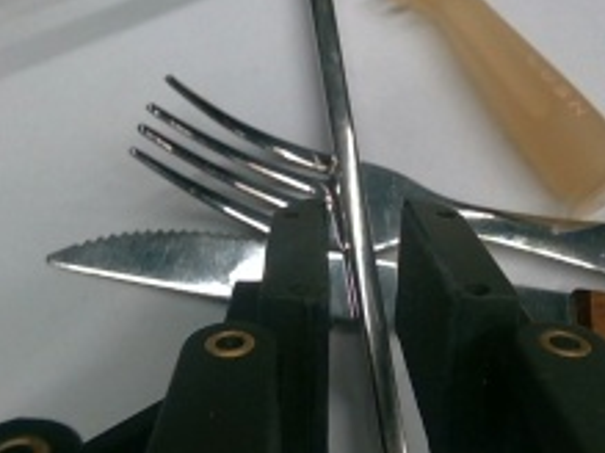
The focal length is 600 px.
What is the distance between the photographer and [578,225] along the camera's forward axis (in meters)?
0.13

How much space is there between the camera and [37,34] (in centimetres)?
15.2

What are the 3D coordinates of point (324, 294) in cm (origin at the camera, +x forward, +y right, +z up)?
(7.8, 0.3, -0.9)

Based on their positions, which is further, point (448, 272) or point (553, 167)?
point (553, 167)

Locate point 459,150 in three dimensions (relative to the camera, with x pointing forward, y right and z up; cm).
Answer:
(14.5, 3.8, 1.9)

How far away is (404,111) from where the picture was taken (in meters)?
0.15

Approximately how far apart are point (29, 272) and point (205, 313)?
0.04 metres

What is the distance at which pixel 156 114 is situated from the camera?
14.2 centimetres

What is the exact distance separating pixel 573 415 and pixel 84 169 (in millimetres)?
113

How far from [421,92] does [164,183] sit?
2.68 inches

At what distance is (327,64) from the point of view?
14.9cm

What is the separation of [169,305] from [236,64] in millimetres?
65

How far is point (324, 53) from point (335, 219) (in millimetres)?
54

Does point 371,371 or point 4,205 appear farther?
point 4,205

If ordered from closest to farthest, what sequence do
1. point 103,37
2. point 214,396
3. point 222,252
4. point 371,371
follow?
1. point 214,396
2. point 371,371
3. point 222,252
4. point 103,37

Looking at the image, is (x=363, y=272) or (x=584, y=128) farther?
(x=584, y=128)

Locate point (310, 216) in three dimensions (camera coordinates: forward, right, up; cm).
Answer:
(9.7, 0.1, 0.2)

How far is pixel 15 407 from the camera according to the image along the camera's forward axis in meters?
0.11

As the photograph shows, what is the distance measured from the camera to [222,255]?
4.96 inches

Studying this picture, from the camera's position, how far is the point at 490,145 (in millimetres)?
146

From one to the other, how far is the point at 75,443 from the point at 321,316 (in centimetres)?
3.2

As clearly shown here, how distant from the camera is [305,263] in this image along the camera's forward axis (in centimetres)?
8.4

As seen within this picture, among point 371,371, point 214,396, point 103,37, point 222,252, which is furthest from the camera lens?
point 103,37
